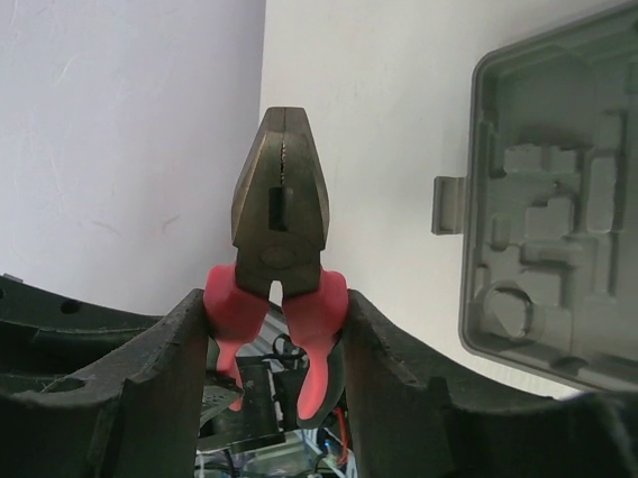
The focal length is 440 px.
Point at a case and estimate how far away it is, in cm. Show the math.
Position in the image: (544, 208)
Edges: (535, 37), (535, 370)
Apparent size = 370 - 37 = 333 px
True size ≈ 20.2 cm
Distance = focal length × true size / apparent size = 440 × 20.2 / 333 = 26.7 cm
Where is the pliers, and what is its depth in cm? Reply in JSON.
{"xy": [280, 209], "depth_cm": 11.0}
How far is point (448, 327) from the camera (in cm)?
34.6
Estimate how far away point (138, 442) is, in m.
0.068
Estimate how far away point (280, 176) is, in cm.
10.4
